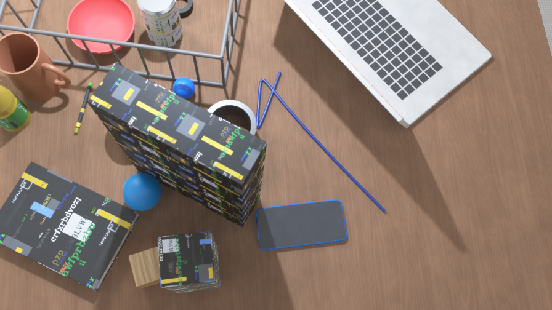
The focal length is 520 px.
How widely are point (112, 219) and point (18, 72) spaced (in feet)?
0.930

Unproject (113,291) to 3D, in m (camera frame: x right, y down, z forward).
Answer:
(-0.271, 0.227, 0.870)

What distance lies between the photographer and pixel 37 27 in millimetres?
1003

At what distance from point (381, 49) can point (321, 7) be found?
0.146 meters

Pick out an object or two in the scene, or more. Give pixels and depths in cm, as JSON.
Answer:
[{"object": "cube", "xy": [146, 267], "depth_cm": 83.5}, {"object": "phone", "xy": [300, 224], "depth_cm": 91.3}, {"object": "laptop", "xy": [397, 48], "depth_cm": 102.0}, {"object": "ball", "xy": [142, 191], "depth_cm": 85.8}]

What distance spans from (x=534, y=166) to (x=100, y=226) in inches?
31.10

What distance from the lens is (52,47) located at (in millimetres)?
993

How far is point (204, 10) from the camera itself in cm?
103.4

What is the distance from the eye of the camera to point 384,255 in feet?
2.997

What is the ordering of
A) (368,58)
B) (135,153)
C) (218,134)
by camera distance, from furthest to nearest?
(368,58) → (135,153) → (218,134)

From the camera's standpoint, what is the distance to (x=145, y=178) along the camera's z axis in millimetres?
871

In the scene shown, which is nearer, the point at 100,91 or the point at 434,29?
the point at 100,91

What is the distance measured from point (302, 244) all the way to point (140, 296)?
0.931 feet

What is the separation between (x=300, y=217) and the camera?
916mm

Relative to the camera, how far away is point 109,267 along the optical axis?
87.9 centimetres

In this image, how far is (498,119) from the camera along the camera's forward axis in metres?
1.003

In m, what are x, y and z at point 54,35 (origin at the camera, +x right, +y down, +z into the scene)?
(-0.369, -0.199, 0.873)

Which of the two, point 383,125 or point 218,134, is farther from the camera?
point 383,125
